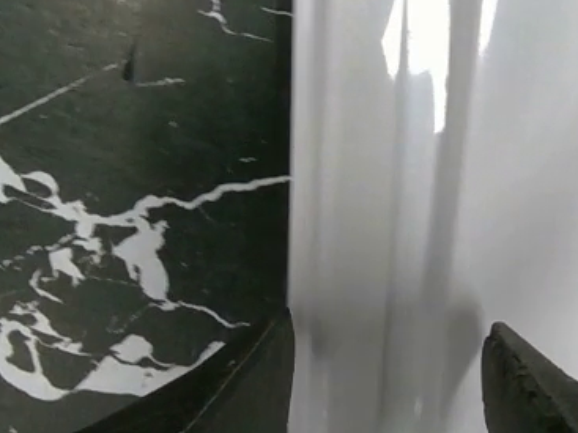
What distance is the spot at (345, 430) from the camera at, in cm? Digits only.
16.8

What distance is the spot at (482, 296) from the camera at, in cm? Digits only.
15.6

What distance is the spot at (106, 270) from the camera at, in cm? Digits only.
16.0

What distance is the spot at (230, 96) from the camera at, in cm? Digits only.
14.9

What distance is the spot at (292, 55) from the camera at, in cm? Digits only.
14.6

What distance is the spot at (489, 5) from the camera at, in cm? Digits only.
13.5

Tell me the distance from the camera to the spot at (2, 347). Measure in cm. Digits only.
16.5

